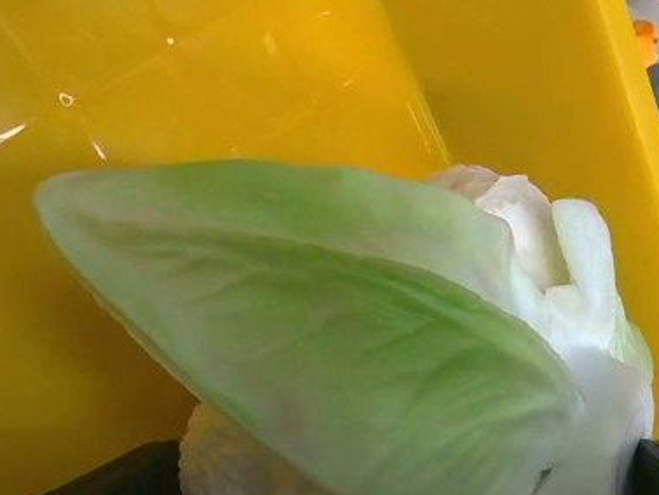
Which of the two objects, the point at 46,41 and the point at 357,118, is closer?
the point at 46,41

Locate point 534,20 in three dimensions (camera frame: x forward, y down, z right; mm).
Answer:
(170, -52, 47)

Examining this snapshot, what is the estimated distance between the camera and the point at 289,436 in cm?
10.2

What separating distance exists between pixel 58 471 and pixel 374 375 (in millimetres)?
86

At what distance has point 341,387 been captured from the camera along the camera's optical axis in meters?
0.101

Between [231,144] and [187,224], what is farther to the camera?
[231,144]

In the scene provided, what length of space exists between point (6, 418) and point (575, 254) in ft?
0.365

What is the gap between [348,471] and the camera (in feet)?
0.332

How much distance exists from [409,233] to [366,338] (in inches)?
0.65

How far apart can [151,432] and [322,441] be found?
77 millimetres

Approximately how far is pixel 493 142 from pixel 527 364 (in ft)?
0.348

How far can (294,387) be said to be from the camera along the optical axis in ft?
0.333

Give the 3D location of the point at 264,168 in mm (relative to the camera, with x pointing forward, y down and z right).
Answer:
(109, -11, -9)

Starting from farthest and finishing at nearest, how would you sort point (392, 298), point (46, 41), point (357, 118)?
point (357, 118) → point (46, 41) → point (392, 298)

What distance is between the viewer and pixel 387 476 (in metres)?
0.101

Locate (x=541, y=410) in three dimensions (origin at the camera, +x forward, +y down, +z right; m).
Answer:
(0.107, 0.024, 0.031)

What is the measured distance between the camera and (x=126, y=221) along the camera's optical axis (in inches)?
4.12

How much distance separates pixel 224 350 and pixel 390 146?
0.365 feet

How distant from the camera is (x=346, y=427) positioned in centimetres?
10.1

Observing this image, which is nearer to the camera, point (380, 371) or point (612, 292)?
point (380, 371)

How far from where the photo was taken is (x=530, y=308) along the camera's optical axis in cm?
11.6

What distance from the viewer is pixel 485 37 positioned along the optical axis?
18.2 cm

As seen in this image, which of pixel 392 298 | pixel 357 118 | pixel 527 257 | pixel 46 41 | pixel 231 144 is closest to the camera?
pixel 392 298
